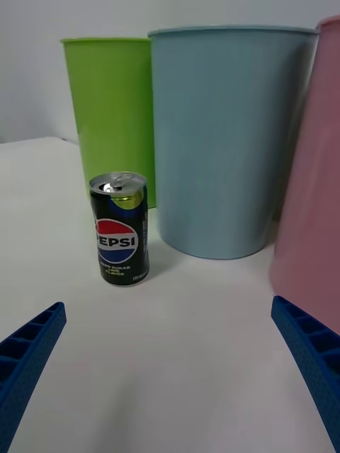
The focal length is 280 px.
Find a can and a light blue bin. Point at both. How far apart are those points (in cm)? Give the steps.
Can: pixel (120, 208), depth: about 23.7 cm
Light blue bin: pixel (222, 118), depth: about 24.0 cm
Gap in the image plane: about 11.8 cm
Depth gap = 24.0 - 23.7 = 0.3 cm
Distance = sqrt(gap in the image plane^2 + depth gap^2) = sqrt(11.8^2 + 0.3^2) = 11.8 cm
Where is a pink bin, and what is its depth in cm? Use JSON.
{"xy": [306, 263], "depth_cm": 22.6}
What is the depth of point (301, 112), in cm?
26.5
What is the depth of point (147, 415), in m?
0.18
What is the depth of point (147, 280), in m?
0.29
